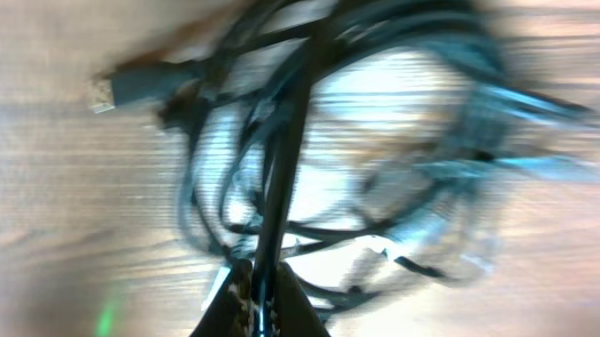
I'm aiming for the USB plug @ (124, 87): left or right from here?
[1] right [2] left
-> [2] left
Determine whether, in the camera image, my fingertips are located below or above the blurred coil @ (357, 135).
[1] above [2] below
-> [2] below
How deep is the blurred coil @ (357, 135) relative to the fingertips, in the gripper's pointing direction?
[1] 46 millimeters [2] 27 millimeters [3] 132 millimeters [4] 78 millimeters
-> [4] 78 millimeters
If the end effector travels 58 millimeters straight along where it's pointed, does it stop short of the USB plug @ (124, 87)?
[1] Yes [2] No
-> [1] Yes
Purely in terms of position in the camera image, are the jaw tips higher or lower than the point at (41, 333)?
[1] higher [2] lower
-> [1] higher
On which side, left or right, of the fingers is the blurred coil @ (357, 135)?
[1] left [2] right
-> [2] right
